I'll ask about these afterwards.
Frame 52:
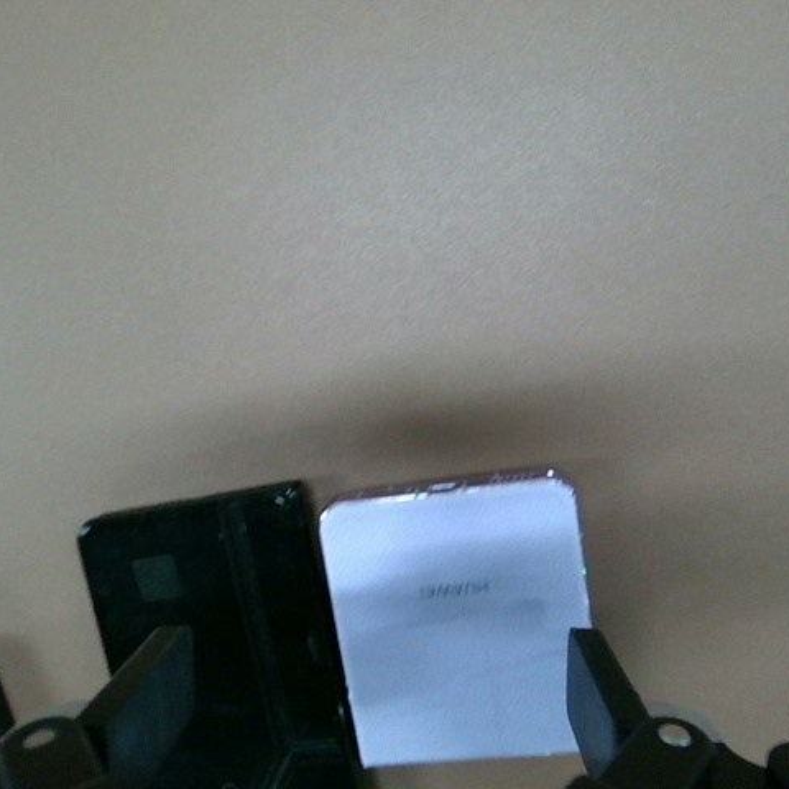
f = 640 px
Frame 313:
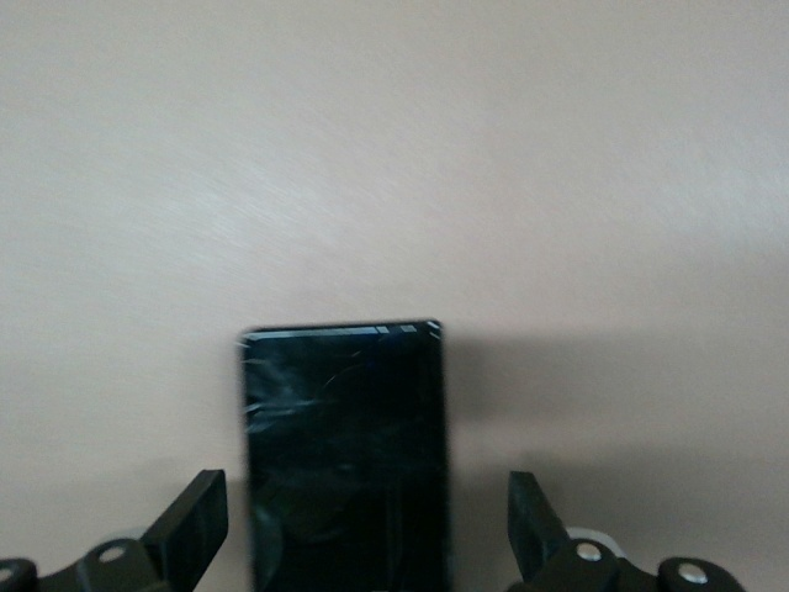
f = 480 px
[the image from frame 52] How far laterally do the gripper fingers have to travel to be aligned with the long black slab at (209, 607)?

That's 5.4 centimetres left.

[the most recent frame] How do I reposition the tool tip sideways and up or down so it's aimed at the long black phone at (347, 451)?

I'd say 0.5 centimetres left and 2.1 centimetres up.

